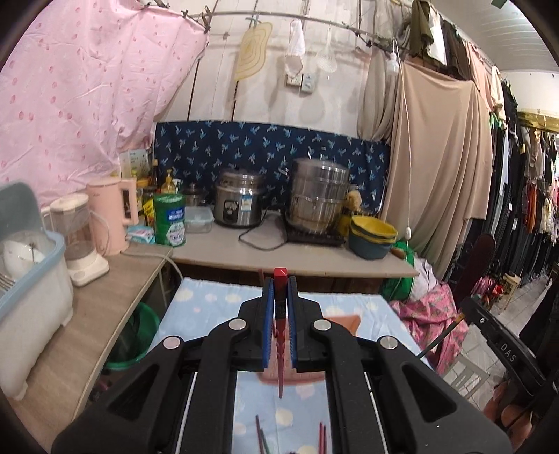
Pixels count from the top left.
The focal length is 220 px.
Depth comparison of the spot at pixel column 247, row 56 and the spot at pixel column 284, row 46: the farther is the spot at pixel column 284, row 46.
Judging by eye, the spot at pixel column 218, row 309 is 52.2 centimetres from the camera.
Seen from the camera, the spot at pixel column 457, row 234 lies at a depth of 105.5 centimetres.
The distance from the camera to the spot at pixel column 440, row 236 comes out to 115.0 centimetres.
